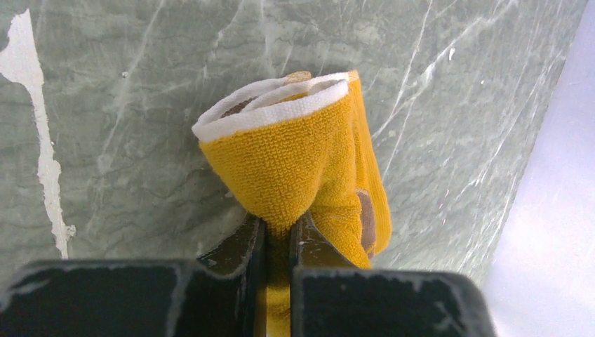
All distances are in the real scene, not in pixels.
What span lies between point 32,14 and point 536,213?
676mm

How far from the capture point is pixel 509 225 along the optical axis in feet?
1.799

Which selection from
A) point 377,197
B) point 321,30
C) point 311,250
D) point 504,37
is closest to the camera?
point 311,250

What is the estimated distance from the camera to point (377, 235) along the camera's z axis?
19.8 cm

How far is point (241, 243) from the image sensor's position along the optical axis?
89 mm

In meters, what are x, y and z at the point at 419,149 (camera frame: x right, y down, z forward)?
(0.105, -0.017, 0.256)

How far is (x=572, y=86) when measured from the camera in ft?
1.553

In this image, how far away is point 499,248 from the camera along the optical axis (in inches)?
22.81

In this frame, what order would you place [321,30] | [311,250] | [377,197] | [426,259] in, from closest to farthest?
[311,250]
[321,30]
[377,197]
[426,259]

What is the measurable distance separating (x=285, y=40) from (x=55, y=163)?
0.353ft

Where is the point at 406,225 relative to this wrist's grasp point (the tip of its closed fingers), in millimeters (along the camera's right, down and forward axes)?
(110, 34, 136)

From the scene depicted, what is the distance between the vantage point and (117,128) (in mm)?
113

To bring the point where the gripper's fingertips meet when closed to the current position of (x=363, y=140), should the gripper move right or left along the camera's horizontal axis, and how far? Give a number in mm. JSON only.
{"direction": "right", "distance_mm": 45}

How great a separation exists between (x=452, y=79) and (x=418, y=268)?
204mm

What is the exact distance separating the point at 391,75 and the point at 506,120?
250 mm

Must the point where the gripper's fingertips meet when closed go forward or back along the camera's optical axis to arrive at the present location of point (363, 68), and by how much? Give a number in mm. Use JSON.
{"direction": "forward", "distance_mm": 34}

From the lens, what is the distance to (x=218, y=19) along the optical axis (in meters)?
0.123

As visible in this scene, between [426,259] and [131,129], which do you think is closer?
[131,129]

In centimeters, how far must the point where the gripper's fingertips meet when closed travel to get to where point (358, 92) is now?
7.7

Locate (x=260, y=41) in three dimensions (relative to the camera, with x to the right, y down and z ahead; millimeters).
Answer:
(-16, -59, 138)

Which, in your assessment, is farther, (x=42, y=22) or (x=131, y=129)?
(x=131, y=129)

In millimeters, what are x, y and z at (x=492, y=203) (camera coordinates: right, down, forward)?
(287, 49, 439)

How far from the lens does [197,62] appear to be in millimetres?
123

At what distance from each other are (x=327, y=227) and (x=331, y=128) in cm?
4.6

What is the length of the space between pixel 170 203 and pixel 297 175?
0.206 feet

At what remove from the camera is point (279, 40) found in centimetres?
14.3

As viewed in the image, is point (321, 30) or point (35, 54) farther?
point (321, 30)
